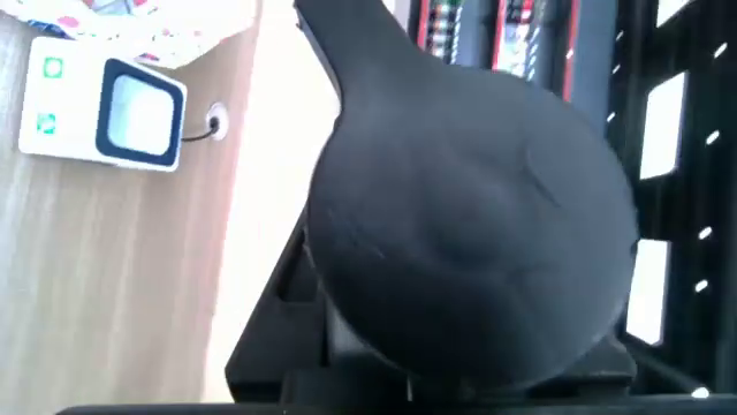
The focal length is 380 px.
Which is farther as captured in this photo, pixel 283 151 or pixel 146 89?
pixel 283 151

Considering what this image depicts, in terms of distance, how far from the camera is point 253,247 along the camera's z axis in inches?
23.95

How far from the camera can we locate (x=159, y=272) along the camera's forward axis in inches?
19.66

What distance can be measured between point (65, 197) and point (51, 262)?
0.06 meters

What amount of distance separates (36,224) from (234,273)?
0.30m

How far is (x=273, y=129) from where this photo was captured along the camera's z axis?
0.63 m

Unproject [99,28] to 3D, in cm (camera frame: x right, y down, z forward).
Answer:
(-21.0, -14.2, 29.5)

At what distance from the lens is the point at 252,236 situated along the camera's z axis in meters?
0.61

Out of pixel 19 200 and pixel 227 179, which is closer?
pixel 19 200

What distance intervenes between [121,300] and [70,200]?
0.475ft

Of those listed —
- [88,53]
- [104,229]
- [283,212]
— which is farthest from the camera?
[283,212]

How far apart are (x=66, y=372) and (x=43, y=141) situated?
0.24m

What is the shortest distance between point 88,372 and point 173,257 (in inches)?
6.45

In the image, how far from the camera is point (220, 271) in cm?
61.2

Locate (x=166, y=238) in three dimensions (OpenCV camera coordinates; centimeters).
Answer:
(-26.8, 4.2, 50.5)

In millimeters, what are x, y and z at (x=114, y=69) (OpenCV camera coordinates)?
(-215, -118, 320)

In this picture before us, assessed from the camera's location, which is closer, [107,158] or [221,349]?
[107,158]

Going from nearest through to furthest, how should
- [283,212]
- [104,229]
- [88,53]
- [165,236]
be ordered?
1. [88,53]
2. [104,229]
3. [165,236]
4. [283,212]

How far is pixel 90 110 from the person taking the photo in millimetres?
309

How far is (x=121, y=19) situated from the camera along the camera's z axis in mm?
357

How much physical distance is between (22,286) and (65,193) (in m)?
0.09

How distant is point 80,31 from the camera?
0.29 m

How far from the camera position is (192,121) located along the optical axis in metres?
0.51
